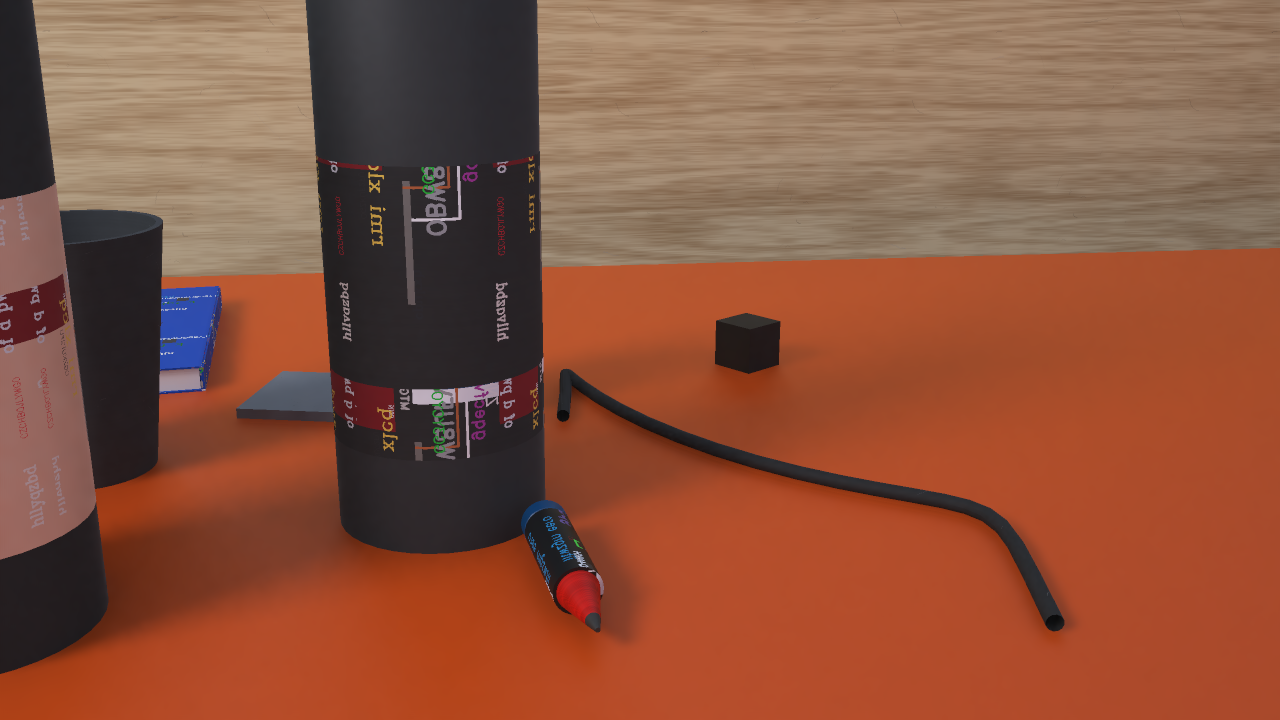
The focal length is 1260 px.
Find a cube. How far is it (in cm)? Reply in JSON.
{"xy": [747, 343], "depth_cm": 73.7}
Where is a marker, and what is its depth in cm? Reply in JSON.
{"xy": [564, 562], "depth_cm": 45.8}
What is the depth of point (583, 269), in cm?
100.7
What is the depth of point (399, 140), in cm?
45.9
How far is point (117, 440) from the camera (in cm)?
56.7
